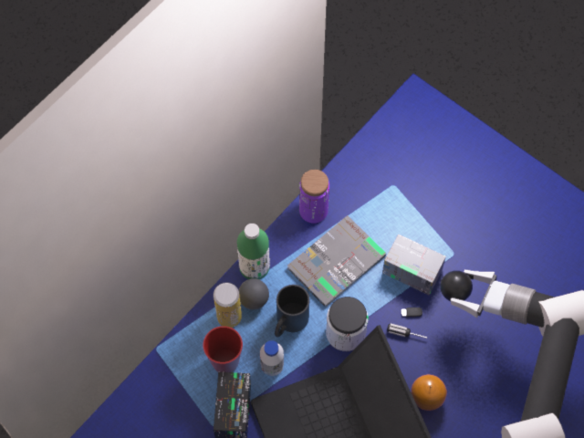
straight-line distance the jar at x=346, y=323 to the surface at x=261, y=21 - 0.71 meters.
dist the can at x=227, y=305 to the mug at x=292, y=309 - 0.19 meters.
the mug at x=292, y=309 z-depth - 2.67 meters.
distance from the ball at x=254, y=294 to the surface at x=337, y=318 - 0.19 meters.
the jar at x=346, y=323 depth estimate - 2.54 meters.
